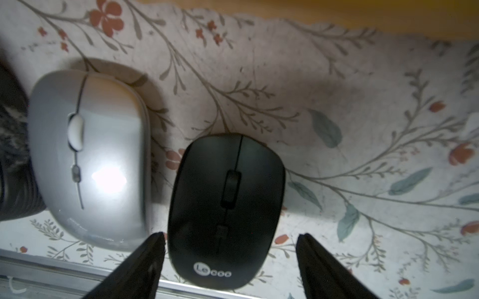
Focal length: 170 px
<question>Work out how far left or right the black mouse at (228,189) is from the claw.</question>
<answer>left by 0.3 centimetres</answer>
<question>Is the fingertip distance to the grey mouse at (88,122) shorter than 6 centimetres?</question>
<answer>no</answer>
<question>Relative to the claw's center line in the wrist camera, how far up or down is the black mouse at (228,189)?</question>
<answer>up by 3.3 centimetres</answer>
<question>Along the viewing direction, how far away is the black mouse at (228,189)?</question>
<answer>8.3 centimetres</answer>
